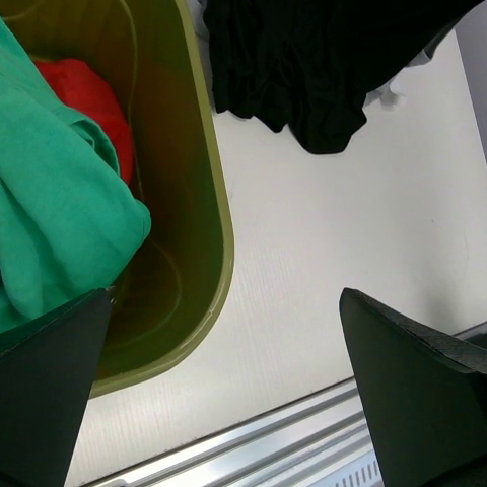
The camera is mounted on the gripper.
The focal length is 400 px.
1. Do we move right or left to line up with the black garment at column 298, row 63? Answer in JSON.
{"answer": "right"}
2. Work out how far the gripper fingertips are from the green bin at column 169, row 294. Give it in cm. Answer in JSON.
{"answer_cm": 12.9}
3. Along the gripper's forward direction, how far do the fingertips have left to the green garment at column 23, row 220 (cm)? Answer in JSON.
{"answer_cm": 5.1}
